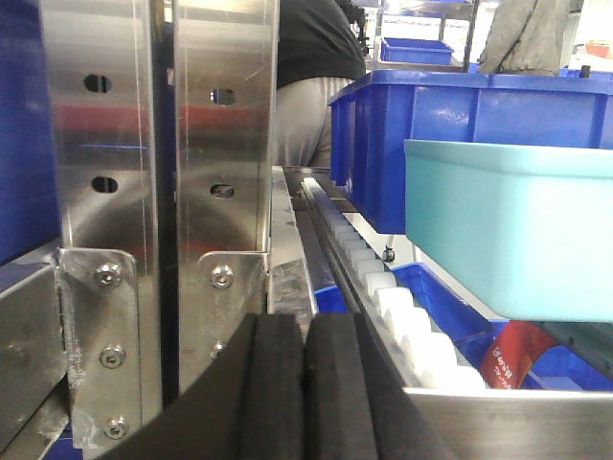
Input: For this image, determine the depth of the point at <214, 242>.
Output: ~267 millimetres.
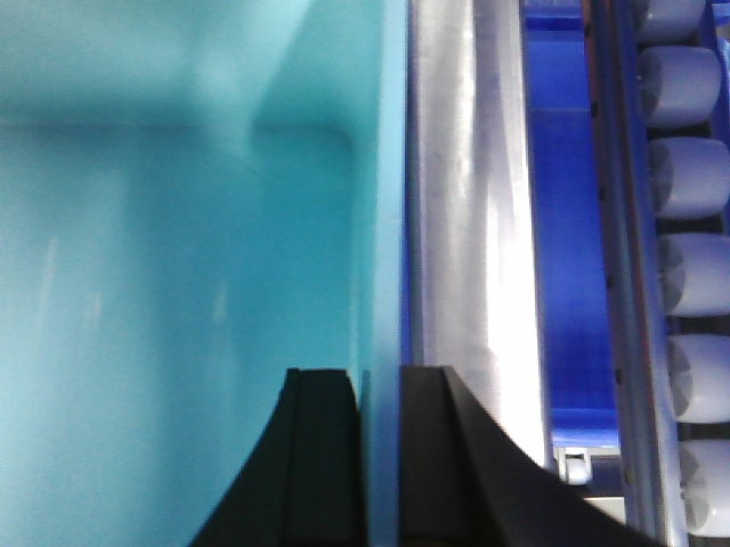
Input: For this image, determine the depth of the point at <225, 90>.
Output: ~200 millimetres.
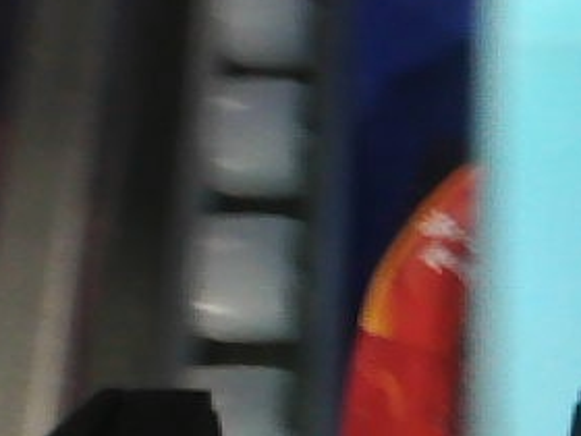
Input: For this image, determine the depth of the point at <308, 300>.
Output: ~253 millimetres.
